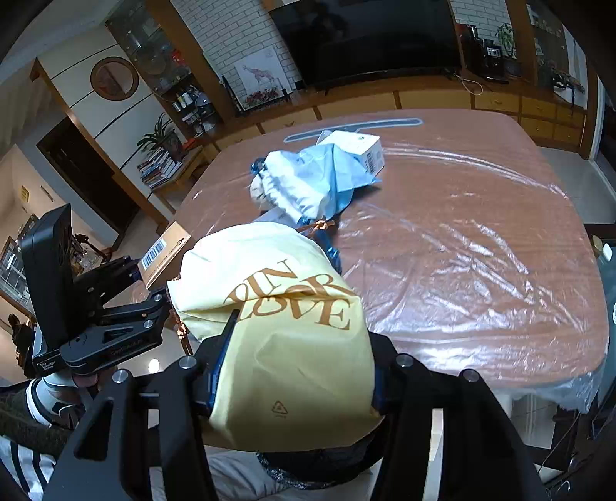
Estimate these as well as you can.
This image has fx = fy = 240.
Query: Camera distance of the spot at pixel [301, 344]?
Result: I'd estimate 7.6 cm.
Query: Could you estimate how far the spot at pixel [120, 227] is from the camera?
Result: The spot at pixel [120, 227] sits about 260.7 cm away.
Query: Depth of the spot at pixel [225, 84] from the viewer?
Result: I'd estimate 161.3 cm.
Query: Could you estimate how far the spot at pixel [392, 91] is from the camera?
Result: 113.3 cm or so.
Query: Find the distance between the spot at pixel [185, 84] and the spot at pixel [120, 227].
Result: About 212.2 cm, straight-line.
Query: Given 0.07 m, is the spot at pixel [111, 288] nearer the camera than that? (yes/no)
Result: no
